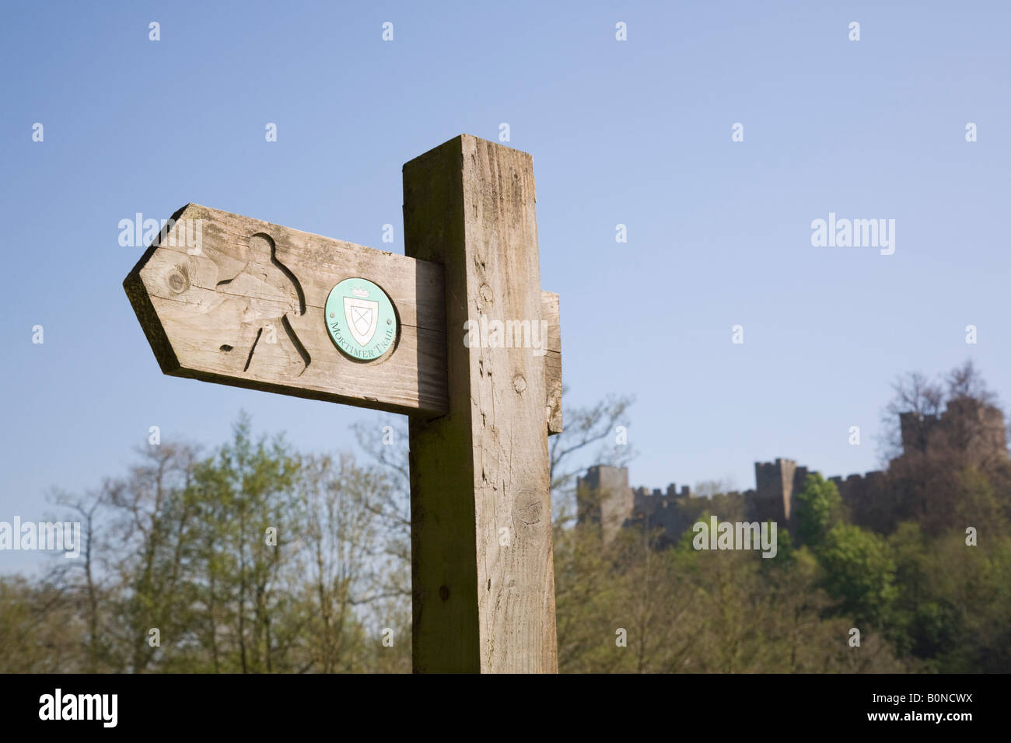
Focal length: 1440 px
1. Tell me how far it is between the wooden directional arm at (281, 310) and the spot at pixel (150, 287).
[A] 0.12 m
[B] 0.18 m
[A] 0.12 m
2. What depth does the camera see the wooden directional arm at?
[A] 1.18 m
[B] 0.58 m
[C] 0.29 m
[A] 1.18 m
3. please estimate depth for the wooden signpost
[A] 2.36 m
[B] 1.24 m
[B] 1.24 m
4. How far away does the spot at pixel (150, 287) sit from the point where this was shot?
[A] 1.10 m
[B] 0.69 m
[A] 1.10 m
